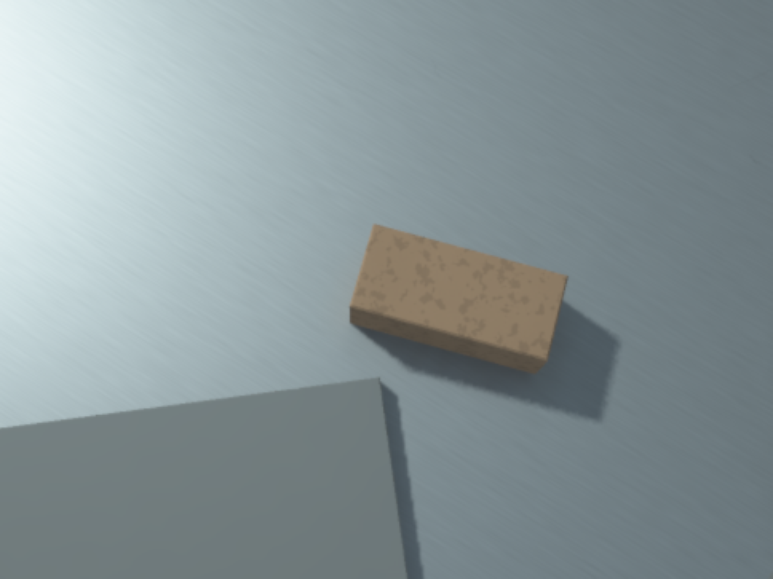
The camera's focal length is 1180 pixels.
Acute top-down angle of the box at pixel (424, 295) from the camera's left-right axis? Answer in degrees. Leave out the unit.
15
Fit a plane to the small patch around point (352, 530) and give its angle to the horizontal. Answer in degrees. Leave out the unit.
0
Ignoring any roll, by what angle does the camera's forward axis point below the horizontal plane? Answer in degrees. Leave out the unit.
77
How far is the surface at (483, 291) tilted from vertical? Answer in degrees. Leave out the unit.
90
